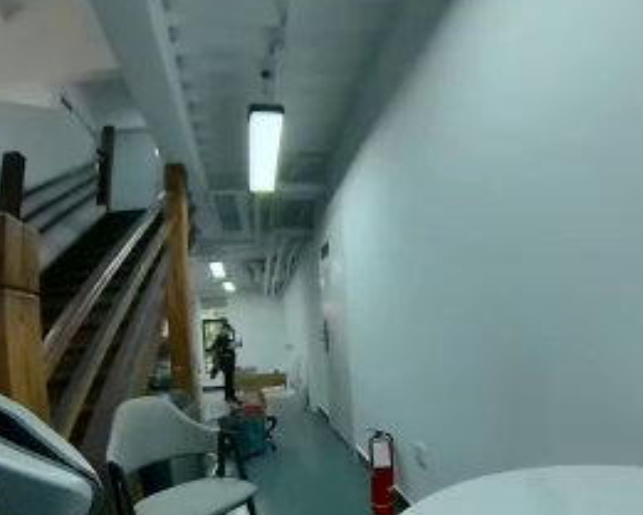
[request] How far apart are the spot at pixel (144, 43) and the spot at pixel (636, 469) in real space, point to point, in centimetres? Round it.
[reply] around 234 cm
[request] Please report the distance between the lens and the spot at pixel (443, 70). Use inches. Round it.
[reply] around 54 in
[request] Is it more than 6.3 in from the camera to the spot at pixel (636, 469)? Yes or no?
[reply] yes
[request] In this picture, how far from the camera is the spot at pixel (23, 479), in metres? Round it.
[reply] around 0.12 m
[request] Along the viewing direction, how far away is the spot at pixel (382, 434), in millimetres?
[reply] around 1740 mm
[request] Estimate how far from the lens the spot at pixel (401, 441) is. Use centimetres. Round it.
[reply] around 171 cm
